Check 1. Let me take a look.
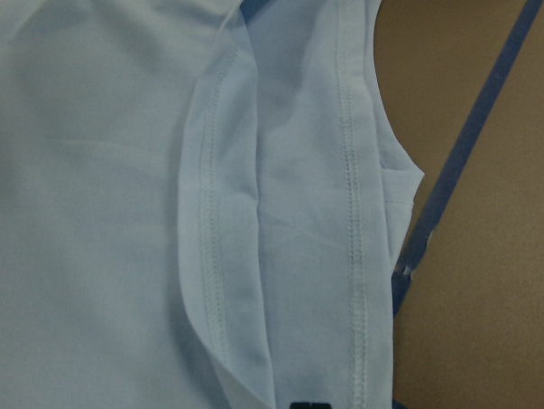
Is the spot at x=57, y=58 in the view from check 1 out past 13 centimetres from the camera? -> yes
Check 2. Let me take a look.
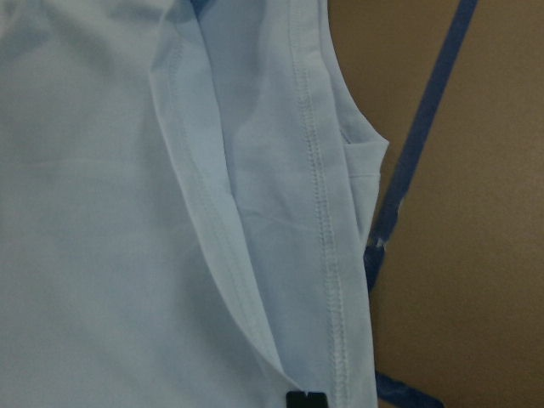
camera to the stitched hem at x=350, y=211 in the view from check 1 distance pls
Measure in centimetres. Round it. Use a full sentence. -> The stitched hem at x=350, y=211 in the view from check 1 sits 21 centimetres from the camera.
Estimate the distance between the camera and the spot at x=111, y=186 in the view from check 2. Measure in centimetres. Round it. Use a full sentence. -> Relative to the camera, the spot at x=111, y=186 in the view from check 2 sits at a depth of 23 centimetres.
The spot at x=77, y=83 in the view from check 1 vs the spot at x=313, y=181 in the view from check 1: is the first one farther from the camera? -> yes
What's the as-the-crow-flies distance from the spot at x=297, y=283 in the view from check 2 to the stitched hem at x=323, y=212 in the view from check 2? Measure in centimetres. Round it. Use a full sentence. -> The direct distance between the spot at x=297, y=283 in the view from check 2 and the stitched hem at x=323, y=212 in the view from check 2 works out to 4 centimetres.
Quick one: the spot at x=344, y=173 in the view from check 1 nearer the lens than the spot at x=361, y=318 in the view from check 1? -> no
